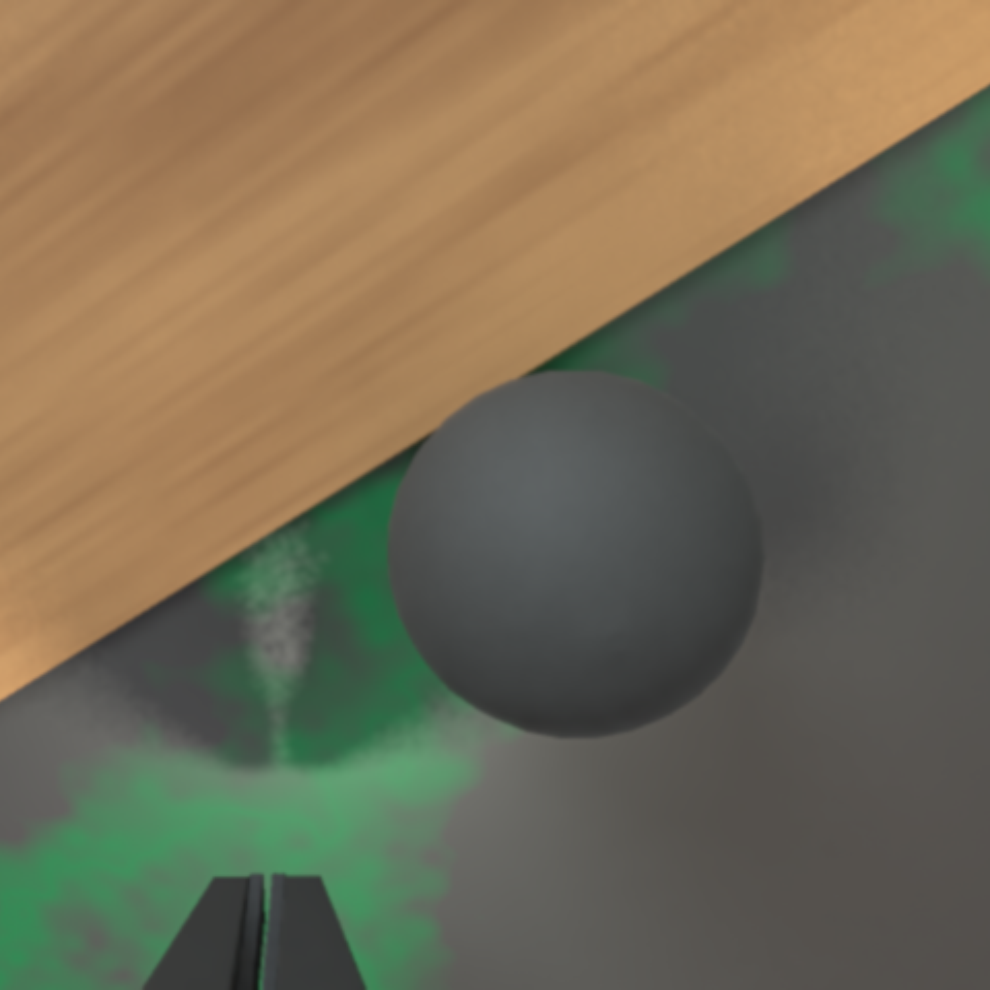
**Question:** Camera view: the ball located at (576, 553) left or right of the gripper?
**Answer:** right

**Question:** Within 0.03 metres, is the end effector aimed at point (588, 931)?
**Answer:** no

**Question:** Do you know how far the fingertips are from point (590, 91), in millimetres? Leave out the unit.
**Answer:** 113

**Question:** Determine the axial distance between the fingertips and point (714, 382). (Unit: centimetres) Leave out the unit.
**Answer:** 2.4

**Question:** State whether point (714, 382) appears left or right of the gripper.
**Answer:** right

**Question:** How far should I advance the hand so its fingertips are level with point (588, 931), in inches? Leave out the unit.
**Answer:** 0.8

